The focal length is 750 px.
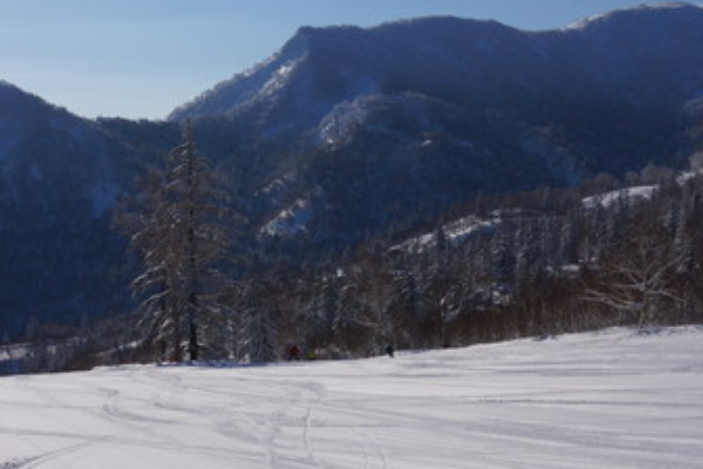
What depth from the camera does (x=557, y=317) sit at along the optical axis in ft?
196

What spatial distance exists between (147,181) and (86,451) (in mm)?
22008

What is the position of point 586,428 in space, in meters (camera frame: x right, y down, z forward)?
(2.78, 2.32, 9.41)

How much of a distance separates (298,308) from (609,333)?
183ft

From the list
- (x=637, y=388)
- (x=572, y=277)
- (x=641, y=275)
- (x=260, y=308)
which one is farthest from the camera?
(x=572, y=277)

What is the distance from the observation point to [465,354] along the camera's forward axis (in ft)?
64.0

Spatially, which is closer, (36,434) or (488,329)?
(36,434)

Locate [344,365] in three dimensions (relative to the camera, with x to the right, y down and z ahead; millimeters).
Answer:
(-248, 3306, 19132)

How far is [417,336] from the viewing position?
72.1 m

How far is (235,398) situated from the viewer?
13187 mm

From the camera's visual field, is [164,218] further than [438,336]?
No

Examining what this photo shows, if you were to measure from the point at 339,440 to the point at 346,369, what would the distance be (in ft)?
28.0

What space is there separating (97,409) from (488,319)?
64124 mm

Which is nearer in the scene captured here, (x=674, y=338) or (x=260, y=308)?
(x=674, y=338)

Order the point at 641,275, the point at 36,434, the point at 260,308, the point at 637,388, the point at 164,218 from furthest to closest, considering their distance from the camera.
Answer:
1. the point at 260,308
2. the point at 641,275
3. the point at 164,218
4. the point at 637,388
5. the point at 36,434

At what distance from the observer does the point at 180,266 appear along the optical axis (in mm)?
29092

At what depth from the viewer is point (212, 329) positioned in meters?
31.5

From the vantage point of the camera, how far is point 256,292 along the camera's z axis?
5477 centimetres

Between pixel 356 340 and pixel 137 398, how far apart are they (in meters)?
58.0

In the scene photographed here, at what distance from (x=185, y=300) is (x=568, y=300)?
4464 cm

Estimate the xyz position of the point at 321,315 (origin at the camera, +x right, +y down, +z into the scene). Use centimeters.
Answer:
(-326, 804, 7504)

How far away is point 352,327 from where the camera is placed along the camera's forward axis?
74466 mm

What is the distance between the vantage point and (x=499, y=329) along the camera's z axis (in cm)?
6671
